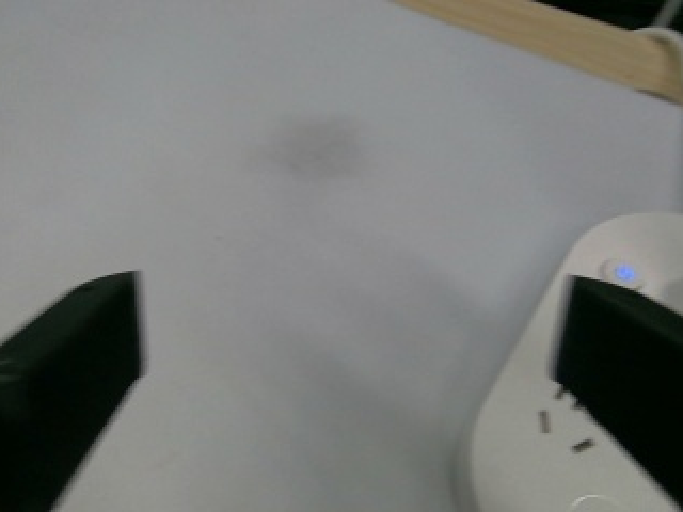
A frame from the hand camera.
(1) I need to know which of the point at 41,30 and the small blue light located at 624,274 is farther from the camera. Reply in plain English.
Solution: My answer is the point at 41,30.
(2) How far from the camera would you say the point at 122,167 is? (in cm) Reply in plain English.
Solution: It's 28.6 centimeters away.
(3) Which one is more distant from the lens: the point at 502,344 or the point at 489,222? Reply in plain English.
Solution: It's the point at 489,222.
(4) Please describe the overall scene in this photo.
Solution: The photo shows a plain, pale grey surface with a faint darker smudge, and two dark gripper fingers enter from the left and right edges. A white, rounded object with a glowing blue light and small dark slots lies at the lower right. A light wooden strip crosses the upper right corner, with a dark area beyond it.
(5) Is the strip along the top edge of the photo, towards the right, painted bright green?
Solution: No, it is a light wood colour.
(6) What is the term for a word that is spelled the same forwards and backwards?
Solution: Such a word is called a palindrome.
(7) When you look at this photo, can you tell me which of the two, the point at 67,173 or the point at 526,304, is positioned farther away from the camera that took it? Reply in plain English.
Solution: The point at 67,173, by depth.
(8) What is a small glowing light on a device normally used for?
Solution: It is normally used to show the status of the device, such as whether it is switched on.
